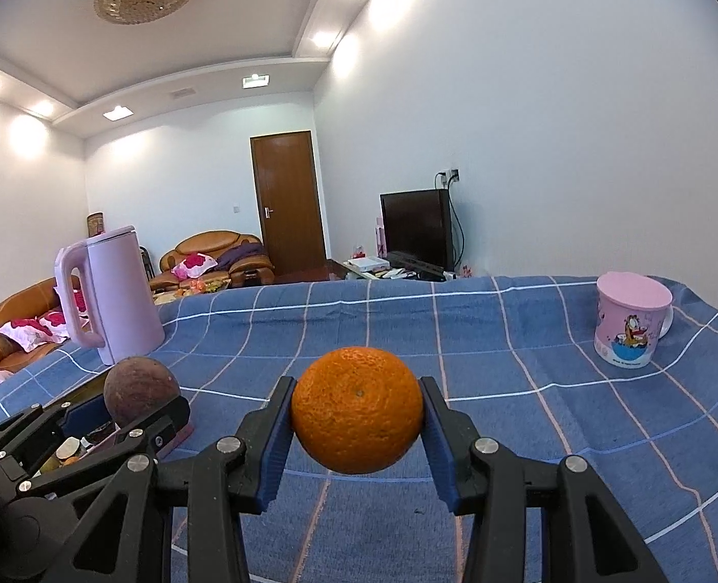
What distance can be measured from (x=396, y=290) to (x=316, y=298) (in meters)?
0.115

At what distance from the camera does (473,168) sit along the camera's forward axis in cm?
143.3

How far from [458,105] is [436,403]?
5.644ft

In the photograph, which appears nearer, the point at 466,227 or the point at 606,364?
the point at 606,364

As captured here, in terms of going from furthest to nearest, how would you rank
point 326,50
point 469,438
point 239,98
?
point 239,98, point 326,50, point 469,438

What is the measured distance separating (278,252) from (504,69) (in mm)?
3788

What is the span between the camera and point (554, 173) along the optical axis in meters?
0.984

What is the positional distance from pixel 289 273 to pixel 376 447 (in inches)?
172.18

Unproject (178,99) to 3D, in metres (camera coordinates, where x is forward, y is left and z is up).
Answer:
(3.099, 2.380, 2.597)

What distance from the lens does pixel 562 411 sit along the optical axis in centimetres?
21.2

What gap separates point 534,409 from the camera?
0.227 meters

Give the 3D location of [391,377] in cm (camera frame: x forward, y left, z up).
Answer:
(9.7, -1.0, -2.7)

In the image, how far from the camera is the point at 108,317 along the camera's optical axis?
38.3cm

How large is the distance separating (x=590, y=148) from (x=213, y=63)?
12.269 ft

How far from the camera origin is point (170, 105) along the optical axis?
319.1 centimetres

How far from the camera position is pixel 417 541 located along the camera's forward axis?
0.447ft

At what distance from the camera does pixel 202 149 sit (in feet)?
11.980

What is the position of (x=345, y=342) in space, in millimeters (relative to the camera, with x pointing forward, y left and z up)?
(399, 17, -65)

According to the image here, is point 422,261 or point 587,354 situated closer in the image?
point 587,354

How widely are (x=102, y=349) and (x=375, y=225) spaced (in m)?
2.616

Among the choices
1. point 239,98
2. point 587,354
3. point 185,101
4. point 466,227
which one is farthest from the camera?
point 239,98

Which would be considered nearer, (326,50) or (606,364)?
(606,364)

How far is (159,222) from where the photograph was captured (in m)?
3.618
